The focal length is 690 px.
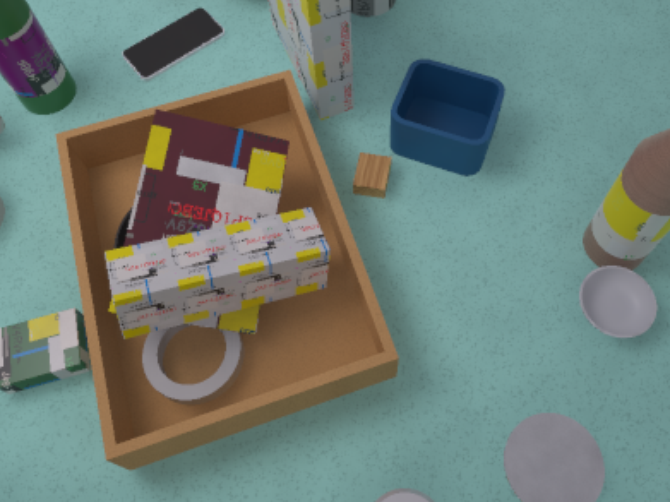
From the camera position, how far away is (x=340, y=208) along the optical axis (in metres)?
0.787

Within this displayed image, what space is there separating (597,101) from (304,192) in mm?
425

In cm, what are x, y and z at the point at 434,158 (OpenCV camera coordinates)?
(12.8, -12.0, 87.3)

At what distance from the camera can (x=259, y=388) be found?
2.561 feet

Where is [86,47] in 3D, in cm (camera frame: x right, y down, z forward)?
(-36.4, -30.0, 100.3)

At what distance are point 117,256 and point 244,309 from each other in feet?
0.490

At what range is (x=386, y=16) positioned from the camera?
1003mm

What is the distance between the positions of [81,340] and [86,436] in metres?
0.104

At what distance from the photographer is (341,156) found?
0.904 meters

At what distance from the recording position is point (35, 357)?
78.0cm

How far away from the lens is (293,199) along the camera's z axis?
0.877 metres

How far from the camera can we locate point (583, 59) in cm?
95.3

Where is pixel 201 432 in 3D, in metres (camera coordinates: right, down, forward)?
(-0.134, 0.181, 0.713)

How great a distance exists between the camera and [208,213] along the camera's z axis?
30.52 inches

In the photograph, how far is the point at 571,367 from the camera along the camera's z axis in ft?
2.540
